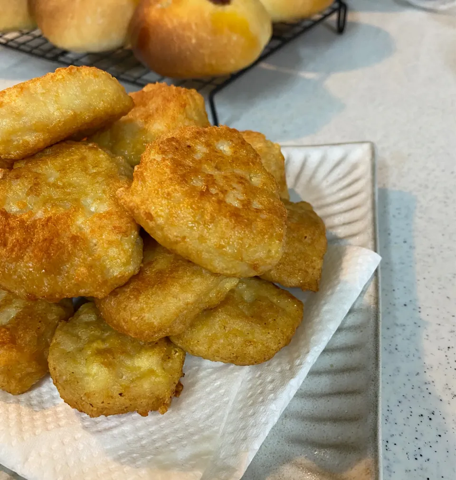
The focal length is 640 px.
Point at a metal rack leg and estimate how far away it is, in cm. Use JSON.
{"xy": [213, 107], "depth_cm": 31.7}
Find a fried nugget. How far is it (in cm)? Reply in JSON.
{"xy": [209, 200], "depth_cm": 18.8}
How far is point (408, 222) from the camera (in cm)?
27.0
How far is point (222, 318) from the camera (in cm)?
20.5
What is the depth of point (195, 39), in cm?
29.5
